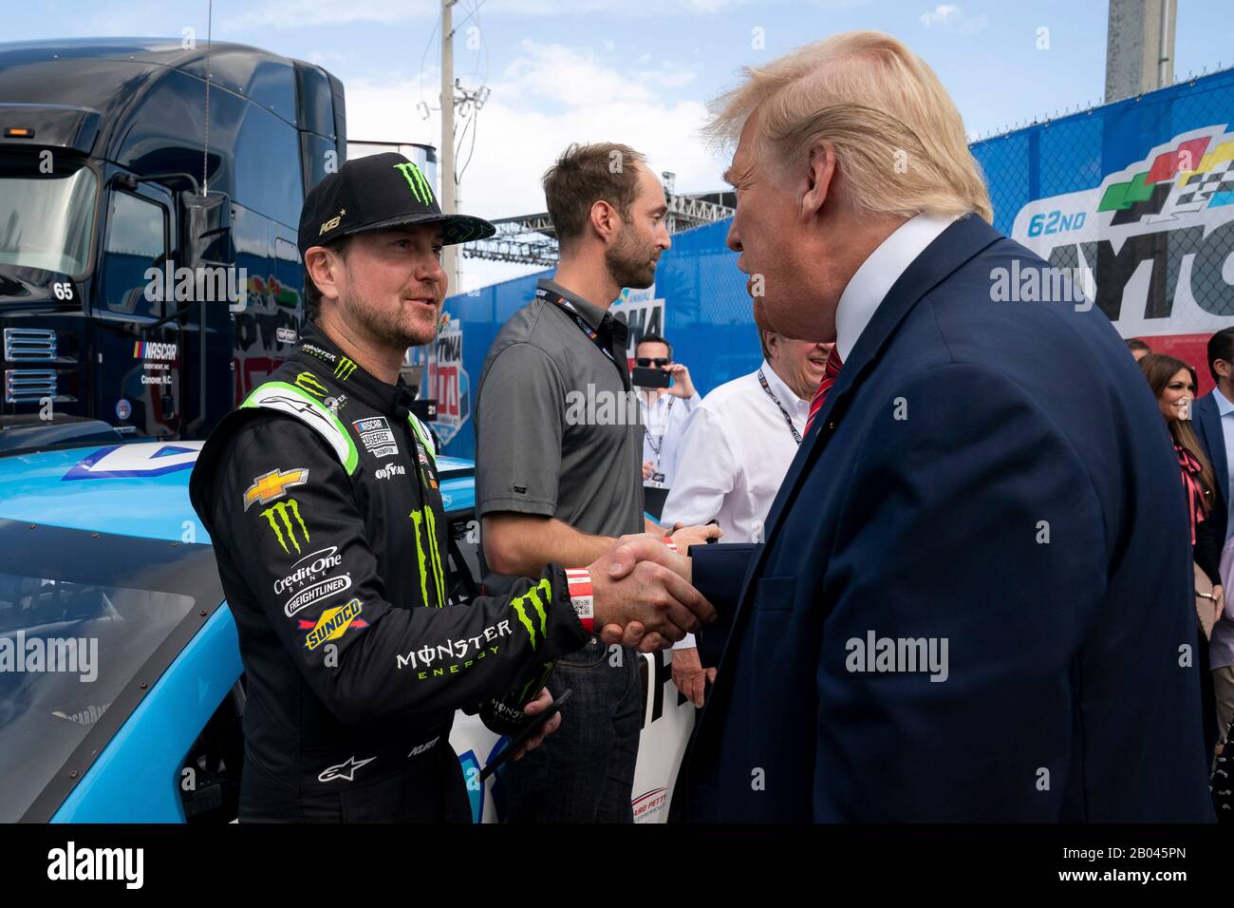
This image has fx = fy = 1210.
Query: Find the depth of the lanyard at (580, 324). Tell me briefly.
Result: Roughly 2.17 m from the viewpoint.
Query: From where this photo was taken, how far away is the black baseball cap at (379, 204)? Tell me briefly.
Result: Roughly 1.72 m from the viewpoint.
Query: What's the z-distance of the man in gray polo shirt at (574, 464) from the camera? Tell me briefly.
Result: It's 2.04 m away.
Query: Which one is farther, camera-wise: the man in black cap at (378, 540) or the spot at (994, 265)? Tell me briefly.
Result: The man in black cap at (378, 540) is farther.
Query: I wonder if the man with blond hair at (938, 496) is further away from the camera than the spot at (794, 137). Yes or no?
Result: no
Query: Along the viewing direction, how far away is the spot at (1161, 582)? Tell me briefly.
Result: Maybe 1.18 m.
